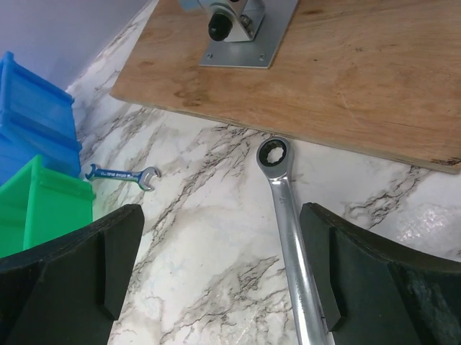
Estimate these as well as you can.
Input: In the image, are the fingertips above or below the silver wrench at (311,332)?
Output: above
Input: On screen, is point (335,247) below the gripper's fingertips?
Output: yes
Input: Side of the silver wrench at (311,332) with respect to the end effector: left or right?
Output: right
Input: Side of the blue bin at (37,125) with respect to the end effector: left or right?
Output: left
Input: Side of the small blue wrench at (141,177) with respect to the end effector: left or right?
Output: left
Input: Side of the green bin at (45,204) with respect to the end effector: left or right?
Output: left
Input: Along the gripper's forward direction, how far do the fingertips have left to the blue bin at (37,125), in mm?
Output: 227 mm
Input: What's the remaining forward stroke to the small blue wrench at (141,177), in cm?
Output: 13.5 cm
